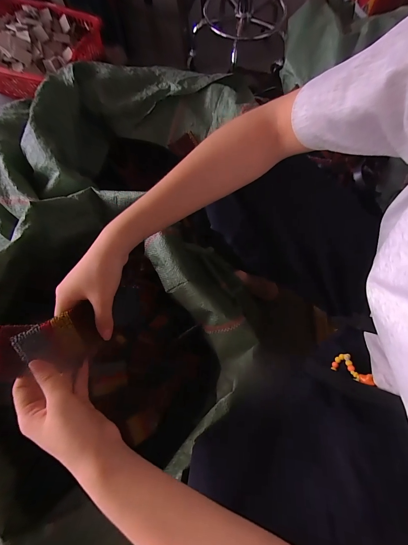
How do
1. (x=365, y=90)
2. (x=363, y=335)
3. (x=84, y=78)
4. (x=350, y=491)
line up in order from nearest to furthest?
(x=365, y=90) < (x=350, y=491) < (x=363, y=335) < (x=84, y=78)

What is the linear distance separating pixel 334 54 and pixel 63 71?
85.6 cm

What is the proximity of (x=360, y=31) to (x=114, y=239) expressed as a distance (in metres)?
1.09

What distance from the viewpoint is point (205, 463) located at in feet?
1.00

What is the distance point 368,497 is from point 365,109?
371 millimetres

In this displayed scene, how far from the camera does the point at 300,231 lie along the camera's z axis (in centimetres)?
36.2

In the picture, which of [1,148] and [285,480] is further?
[1,148]

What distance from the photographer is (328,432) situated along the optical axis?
32.0 centimetres

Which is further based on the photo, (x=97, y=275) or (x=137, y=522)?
(x=97, y=275)

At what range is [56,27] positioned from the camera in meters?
0.96

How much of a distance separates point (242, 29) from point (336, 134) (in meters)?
1.05

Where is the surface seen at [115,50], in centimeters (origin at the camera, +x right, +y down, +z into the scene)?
(-37.1, -92.9, 105.2)

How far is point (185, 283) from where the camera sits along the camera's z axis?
45.6 centimetres

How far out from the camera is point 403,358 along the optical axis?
228mm

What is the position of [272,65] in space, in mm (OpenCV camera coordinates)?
(273, -818, 993)

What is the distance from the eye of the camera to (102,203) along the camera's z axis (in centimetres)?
55.9

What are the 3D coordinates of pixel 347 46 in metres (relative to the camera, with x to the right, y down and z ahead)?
(0.472, -0.742, 0.826)

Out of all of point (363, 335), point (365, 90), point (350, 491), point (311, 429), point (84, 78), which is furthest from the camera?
point (84, 78)

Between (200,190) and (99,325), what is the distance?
19.8cm

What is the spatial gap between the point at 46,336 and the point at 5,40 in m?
1.21

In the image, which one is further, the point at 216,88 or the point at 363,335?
the point at 216,88

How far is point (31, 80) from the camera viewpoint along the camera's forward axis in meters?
0.86

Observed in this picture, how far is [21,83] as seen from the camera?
90.2 cm
